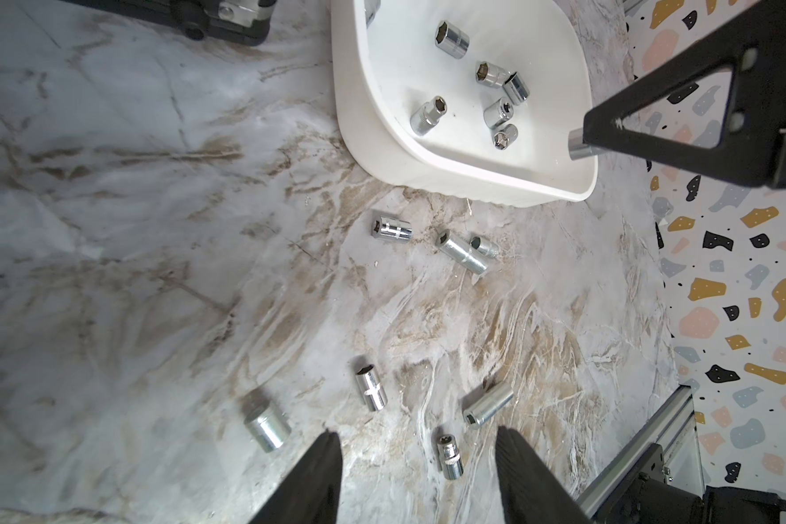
Up or down in the image: which way must the short socket at <450, 39> move to reach the small socket at <503, 137>?
down
Along the image's horizontal axis, which side of the chrome socket at <500, 111> do the jaws fall on?
left
Which way should the gripper move sideways to get away from the short socket at <450, 39>, left or right?
left
how far and which way, in camera directions (left/right, up/down, forward/back), is the small socket at <503, 137> from the chrome socket at <500, 111>? Measure in centimetres. Use signs: + is right and up and forward.
+0.6, -1.6, +1.4
Along the gripper's pointing axis, does a displacement of 10 centimetres bring the fingertips beyond the plane level with the short socket at <450, 39>?
no
